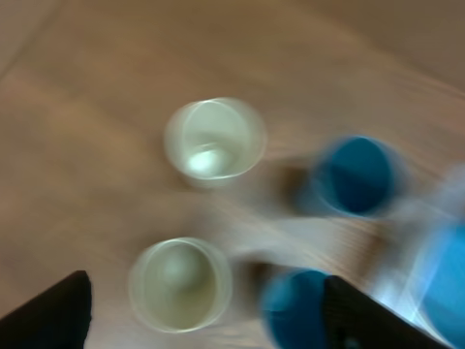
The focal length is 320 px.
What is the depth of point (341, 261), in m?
0.481
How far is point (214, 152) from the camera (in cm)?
50.7
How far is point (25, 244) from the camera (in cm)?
48.1
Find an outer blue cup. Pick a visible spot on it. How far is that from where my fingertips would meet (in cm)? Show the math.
Where the fingertips would meet: pixel (206, 287), depth ≈ 9.5 cm
Outer blue cup: pixel (354, 183), depth ≈ 41.6 cm
Forward = object depth - fingertip depth = 41.6 - 9.5 = 32.1 cm
Right of the fingertips ≈ 19.3 cm
Down from the fingertips ≈ -2.3 cm
Straight-line distance = sqrt(forward^2 + right^2 + down^2) = sqrt(32.1^2 + 19.3^2 + (-2.3)^2) = 37.5 cm
